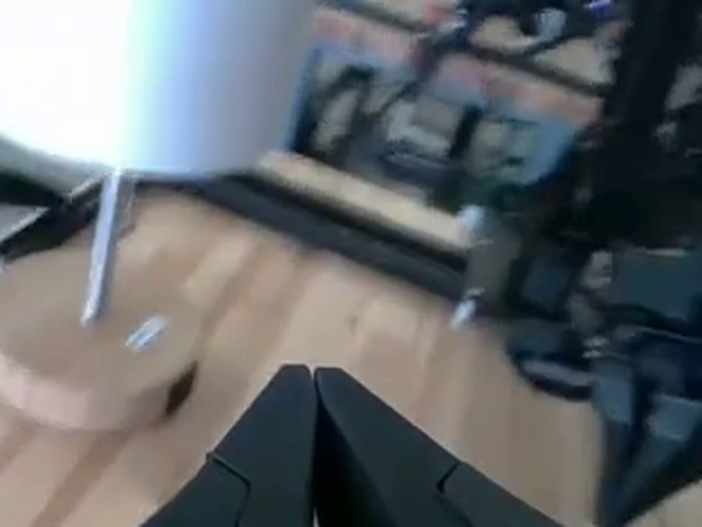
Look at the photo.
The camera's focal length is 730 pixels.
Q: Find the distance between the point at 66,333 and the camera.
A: 41.7 centimeters
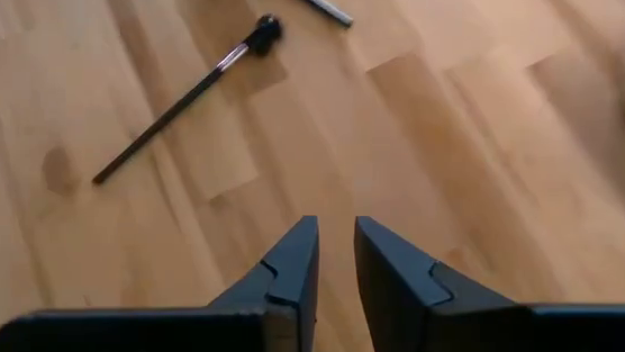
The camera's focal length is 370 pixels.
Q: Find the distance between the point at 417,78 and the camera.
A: 22.7 centimeters
